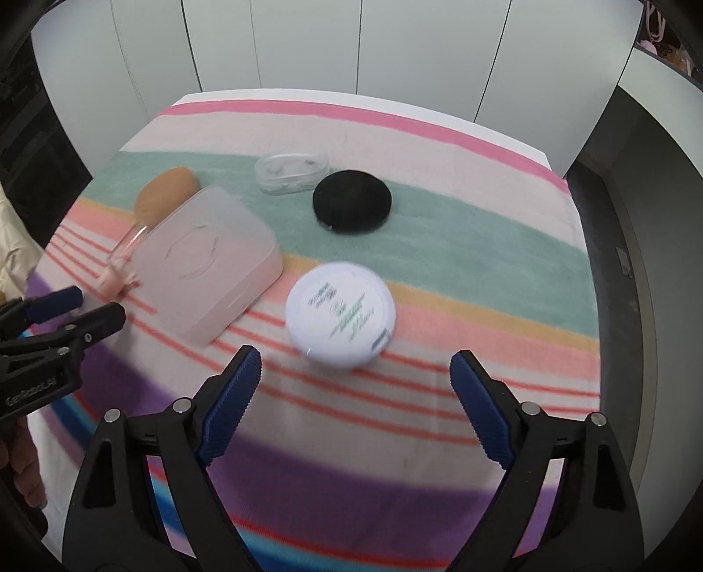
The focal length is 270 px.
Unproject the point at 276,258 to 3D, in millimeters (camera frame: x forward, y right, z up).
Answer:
(142, -41, 10)

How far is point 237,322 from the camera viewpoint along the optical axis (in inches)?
5.67

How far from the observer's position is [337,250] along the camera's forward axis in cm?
16.9

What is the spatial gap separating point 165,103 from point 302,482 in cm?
152.1

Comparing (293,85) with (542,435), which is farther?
(293,85)

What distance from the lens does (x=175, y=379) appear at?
12.4 centimetres

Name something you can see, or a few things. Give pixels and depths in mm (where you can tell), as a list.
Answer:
- tan round sponge [165, 187]: 176 mm
- striped cloth [462, 264]: 168 mm
- black round puff [351, 202]: 176 mm
- clear small case [292, 172]
- white round jar [343, 312]: 132 mm
- frosted plastic box [206, 259]: 134 mm

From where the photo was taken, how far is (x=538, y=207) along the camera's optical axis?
0.660 feet

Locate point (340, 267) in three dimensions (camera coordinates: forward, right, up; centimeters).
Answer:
(14.4, -0.6, 0.5)

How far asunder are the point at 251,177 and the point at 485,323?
0.664ft

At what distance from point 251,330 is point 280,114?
0.234 metres

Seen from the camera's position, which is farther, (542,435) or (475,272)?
(475,272)

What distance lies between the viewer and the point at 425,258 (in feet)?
0.553

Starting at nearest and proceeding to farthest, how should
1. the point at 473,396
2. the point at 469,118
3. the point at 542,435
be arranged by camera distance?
1. the point at 542,435
2. the point at 473,396
3. the point at 469,118

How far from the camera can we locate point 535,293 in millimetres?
160

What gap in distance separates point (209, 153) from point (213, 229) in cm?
13.1

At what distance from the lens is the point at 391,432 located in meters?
0.120

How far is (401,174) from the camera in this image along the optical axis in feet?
0.673
